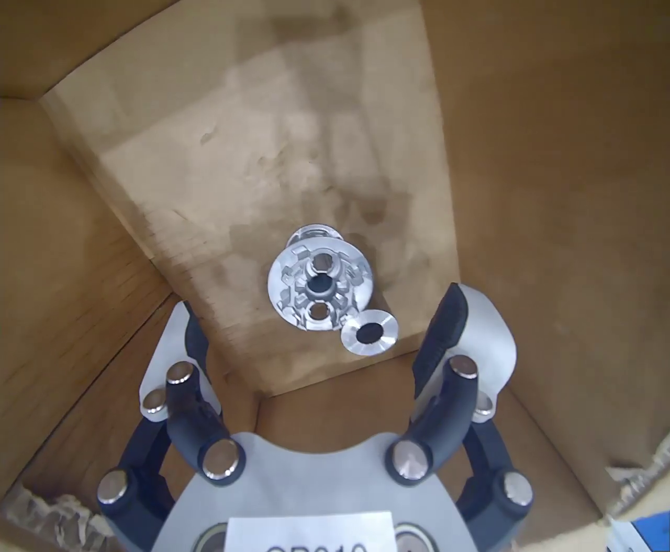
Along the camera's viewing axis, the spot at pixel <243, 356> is 0.24 meters out.
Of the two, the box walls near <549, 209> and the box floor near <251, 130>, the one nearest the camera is the box walls.
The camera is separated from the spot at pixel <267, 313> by 0.22 meters.
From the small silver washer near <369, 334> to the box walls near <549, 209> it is 0.12 meters.
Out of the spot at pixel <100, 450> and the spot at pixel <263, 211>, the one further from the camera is the spot at pixel <263, 211>.
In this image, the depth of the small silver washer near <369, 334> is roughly 0.17 meters.
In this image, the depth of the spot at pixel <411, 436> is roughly 0.06 meters.
